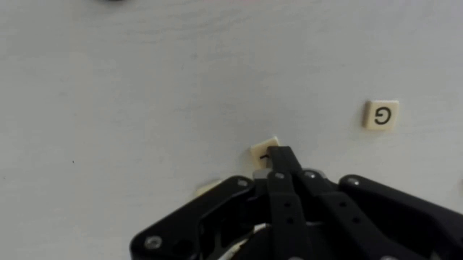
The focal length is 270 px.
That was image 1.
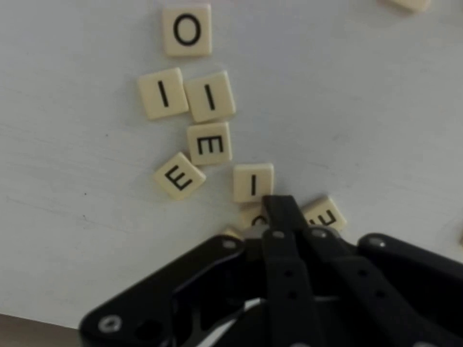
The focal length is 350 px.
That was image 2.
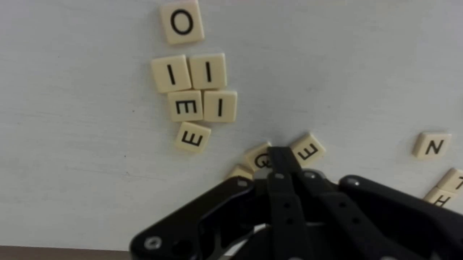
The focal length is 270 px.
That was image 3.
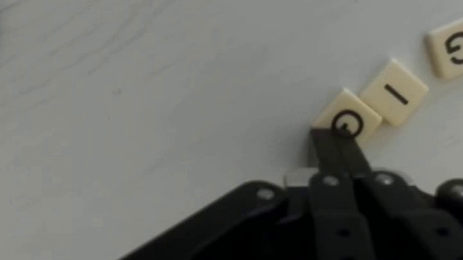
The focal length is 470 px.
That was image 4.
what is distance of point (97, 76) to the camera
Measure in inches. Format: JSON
{"result_in": 6.4}
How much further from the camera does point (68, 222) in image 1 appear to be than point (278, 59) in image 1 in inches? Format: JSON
{"result_in": 1.0}
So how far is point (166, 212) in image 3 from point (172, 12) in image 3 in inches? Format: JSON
{"result_in": 5.4}
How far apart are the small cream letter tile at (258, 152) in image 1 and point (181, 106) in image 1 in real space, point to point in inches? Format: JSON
{"result_in": 2.2}
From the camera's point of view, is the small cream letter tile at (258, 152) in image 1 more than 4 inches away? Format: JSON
{"result": true}
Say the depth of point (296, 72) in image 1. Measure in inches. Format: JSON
{"result_in": 6.3}
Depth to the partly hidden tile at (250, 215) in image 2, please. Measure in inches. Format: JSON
{"result_in": 6.8}
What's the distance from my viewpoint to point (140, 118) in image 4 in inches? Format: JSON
{"result_in": 6.6}
